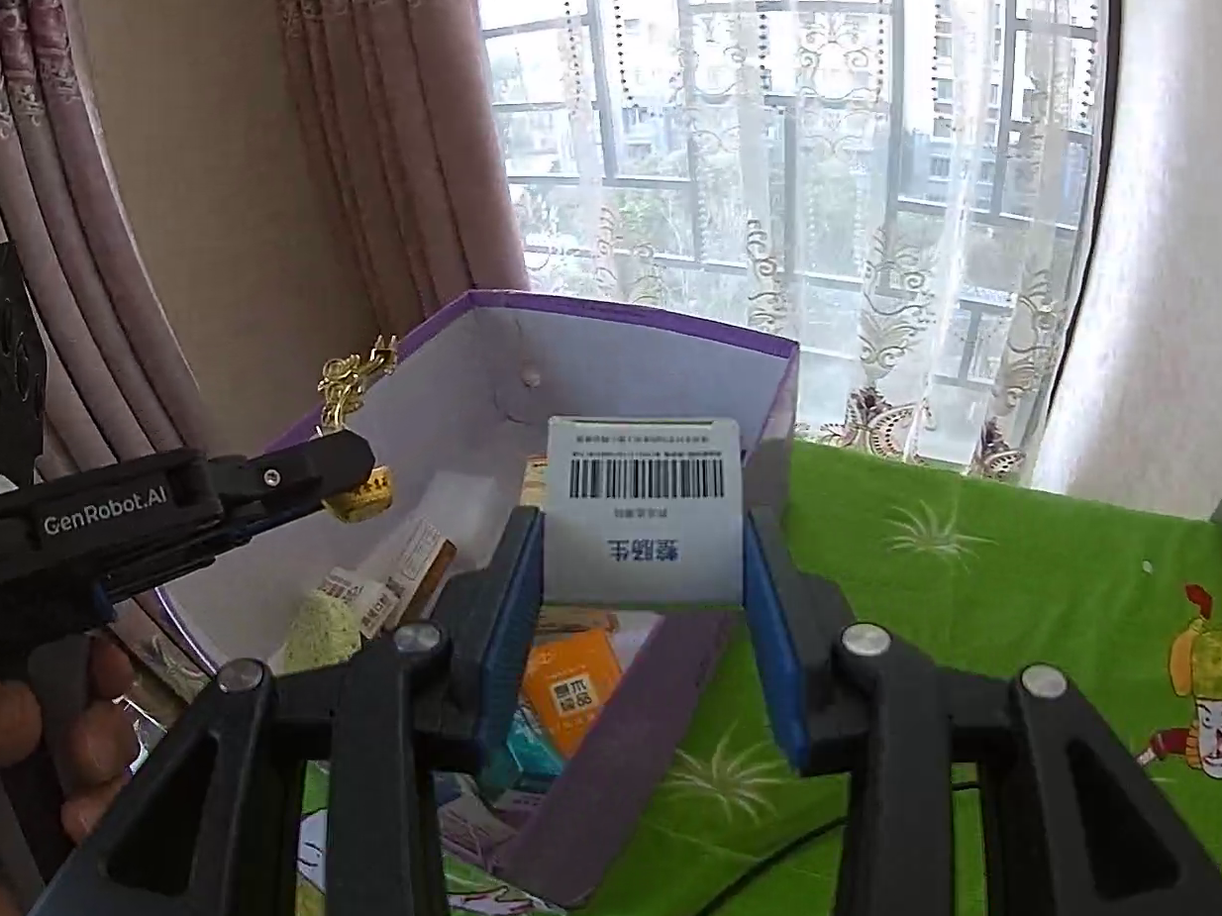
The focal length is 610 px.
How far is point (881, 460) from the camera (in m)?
0.401
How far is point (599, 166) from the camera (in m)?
0.782
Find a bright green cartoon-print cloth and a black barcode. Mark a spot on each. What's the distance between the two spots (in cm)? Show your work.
Bright green cartoon-print cloth: at (982, 647), depth ~ 27.0 cm
Black barcode: at (647, 477), depth ~ 11.8 cm
Difference in the image plane ~ 22.5 cm
Depth difference = 27.0 - 11.8 = 15.2 cm
Distance = sqrt(difference in the image plane**2 + depth difference**2) = sqrt(22.5**2 + 15.2**2) = 27.2 cm
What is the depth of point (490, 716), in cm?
7.1
